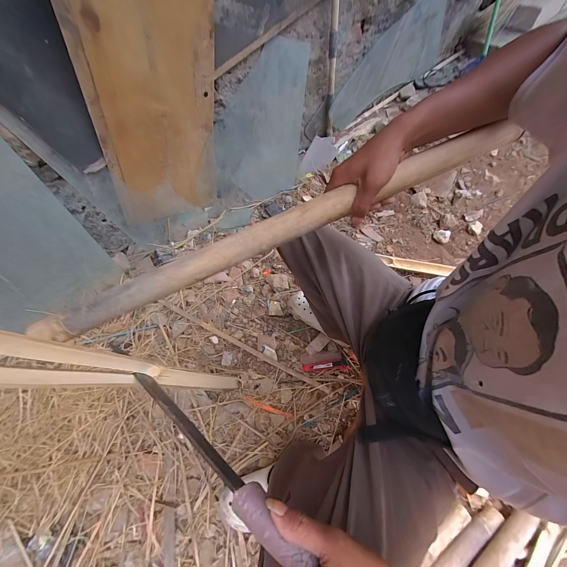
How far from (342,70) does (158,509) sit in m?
1.82

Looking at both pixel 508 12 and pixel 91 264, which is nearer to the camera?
pixel 91 264

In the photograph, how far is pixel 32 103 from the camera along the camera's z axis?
27.03 inches

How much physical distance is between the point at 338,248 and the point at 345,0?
119.7 cm

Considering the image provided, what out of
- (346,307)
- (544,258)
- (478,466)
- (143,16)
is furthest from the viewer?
(143,16)

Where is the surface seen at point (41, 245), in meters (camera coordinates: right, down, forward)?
(-0.796, -0.126, 0.804)

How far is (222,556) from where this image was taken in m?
0.57

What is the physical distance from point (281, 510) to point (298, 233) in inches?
11.84

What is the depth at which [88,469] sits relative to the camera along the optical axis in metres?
0.68

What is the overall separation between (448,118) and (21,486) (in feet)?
4.07

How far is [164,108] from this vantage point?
2.720 ft

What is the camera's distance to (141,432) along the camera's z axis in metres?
0.73

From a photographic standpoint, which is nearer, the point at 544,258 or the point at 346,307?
the point at 544,258

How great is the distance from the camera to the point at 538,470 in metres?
0.24

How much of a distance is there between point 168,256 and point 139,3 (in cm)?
72.0

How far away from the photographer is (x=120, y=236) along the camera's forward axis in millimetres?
1055

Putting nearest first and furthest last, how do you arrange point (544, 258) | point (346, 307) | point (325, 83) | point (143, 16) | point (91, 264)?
1. point (544, 258)
2. point (346, 307)
3. point (143, 16)
4. point (91, 264)
5. point (325, 83)

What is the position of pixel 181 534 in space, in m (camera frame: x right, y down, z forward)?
(-0.252, 0.618, 0.603)

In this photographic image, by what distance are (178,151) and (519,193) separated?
144.3 centimetres

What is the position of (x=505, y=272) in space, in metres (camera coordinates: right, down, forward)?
(0.234, -0.012, 0.258)

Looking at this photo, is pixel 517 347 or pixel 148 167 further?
pixel 148 167

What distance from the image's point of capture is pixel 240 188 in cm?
117.0

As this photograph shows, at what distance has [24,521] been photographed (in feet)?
2.06
